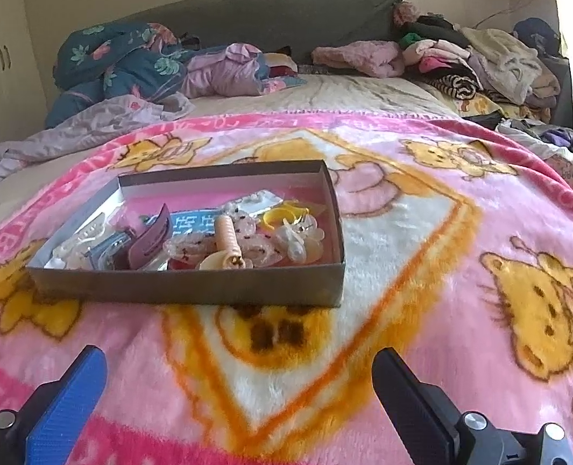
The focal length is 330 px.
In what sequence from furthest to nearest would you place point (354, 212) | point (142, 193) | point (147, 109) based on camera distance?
1. point (147, 109)
2. point (142, 193)
3. point (354, 212)

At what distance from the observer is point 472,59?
1.334 meters

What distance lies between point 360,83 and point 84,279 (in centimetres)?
139.7

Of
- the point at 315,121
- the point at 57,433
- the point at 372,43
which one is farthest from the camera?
the point at 372,43

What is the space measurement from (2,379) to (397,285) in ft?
1.183

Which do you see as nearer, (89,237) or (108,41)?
(89,237)

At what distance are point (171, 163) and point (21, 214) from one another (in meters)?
0.306

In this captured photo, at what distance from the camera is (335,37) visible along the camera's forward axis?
1.766 meters

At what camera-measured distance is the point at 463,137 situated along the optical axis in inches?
24.53

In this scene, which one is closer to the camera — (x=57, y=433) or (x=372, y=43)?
(x=57, y=433)

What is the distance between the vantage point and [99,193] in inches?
15.52

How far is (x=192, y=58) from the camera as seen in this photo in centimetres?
126.6

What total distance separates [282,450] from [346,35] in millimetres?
2110

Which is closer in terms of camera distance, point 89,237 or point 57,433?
point 57,433

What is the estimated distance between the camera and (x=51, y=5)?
176.6 cm

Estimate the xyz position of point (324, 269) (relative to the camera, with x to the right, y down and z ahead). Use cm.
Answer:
(2.7, 2.6, 23.6)

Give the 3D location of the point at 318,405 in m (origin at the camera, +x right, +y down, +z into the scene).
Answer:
(0.024, 0.109, 0.191)

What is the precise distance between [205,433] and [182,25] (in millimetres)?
2328

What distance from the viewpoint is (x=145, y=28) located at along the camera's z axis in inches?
49.20

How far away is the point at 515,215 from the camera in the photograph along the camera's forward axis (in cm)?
36.3

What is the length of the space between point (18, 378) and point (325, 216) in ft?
1.150

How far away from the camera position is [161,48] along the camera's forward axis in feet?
4.112

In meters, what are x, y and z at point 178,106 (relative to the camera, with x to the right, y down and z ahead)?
(-0.364, -0.451, 1.063)
